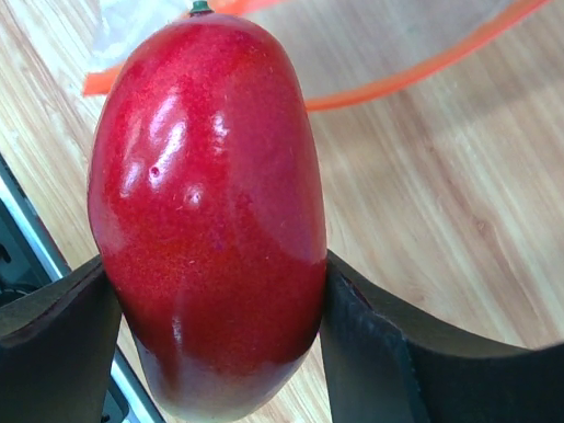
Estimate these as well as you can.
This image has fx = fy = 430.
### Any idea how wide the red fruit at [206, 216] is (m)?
0.058 metres

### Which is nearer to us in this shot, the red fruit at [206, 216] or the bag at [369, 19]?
the red fruit

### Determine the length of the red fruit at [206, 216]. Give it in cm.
10.8 centimetres

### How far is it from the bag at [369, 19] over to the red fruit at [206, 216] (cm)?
20.9 centimetres

